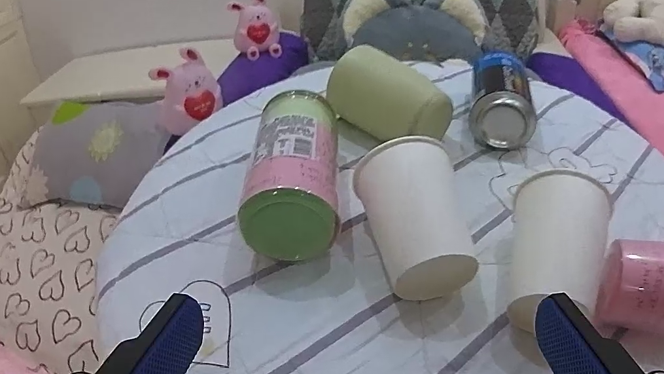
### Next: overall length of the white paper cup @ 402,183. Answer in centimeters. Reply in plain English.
It's 10.4 cm long.

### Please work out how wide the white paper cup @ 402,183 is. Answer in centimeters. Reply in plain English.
Maybe 5.4 cm.

